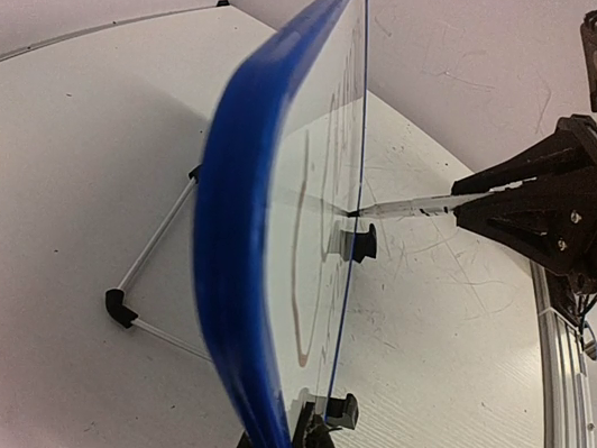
Could you estimate how far the point at <394, 348> is from the camera?

~0.297 m

The point at <144, 347> closer than 0.084 m to the lens? (Y/N)

N

How much distance lies between the point at <533, 104> and the point at <145, 235>, point to point?

~0.661 m

The point at <394, 348> is how far from the point at <409, 82>?

~0.520 m

Tell me how far into the scene the point at <145, 235> sits, measured from the camera.

~0.257 m

Please estimate how far the point at <575, 89> lies from the point at <251, 299>.

~0.739 m

How far is the point at <575, 89> from where the picture was taken?

~0.529 m

Which is nearer to the camera, would you say: the point at <251, 299> or the point at <533, 104>?

The point at <251, 299>

